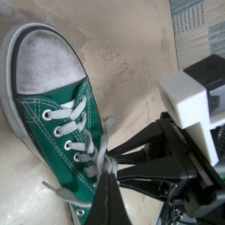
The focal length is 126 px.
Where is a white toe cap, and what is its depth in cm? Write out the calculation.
Position in the image: (48, 64)
Opposite edges: (16, 69), (71, 51)
Span in pixels = sqrt((71 - 16)**2 + (69 - 51)**2) = 58 px
Real span ~ 5.1 cm
Depth = focal length * real span / span in pixels = 126 * 5.1 / 58 = 11.1 cm
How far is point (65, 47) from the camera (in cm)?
12.1
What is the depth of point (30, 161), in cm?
13.2
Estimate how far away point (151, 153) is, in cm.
16.7
